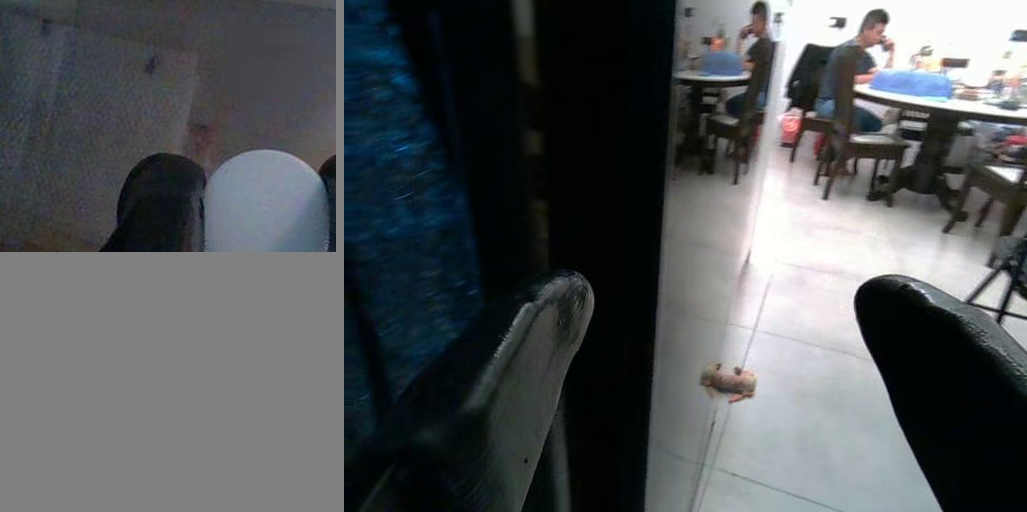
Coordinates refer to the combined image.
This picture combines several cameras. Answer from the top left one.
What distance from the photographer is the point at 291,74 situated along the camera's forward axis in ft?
2.06

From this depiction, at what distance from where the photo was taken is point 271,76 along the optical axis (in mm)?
634

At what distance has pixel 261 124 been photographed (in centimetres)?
63.7

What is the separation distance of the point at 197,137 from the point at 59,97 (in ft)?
0.69

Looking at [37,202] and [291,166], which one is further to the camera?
[37,202]

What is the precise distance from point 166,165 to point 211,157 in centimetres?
55.7

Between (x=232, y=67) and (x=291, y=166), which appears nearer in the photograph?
(x=291, y=166)

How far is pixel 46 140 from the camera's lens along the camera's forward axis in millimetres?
719

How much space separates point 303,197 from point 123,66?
608 millimetres

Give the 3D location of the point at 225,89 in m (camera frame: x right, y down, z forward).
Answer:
(0.078, -0.049, 0.650)

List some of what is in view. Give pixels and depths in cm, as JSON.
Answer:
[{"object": "bottle", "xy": [264, 242], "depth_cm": 9.3}]

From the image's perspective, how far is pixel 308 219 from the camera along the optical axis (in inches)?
3.66

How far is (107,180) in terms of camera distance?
690mm

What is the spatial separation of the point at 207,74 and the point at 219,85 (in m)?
0.02

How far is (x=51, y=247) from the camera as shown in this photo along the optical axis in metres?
0.71

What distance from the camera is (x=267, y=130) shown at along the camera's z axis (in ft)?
2.08

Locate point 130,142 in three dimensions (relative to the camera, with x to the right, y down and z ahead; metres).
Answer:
(-0.051, 0.023, 0.682)

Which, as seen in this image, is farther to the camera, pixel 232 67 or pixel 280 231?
pixel 232 67
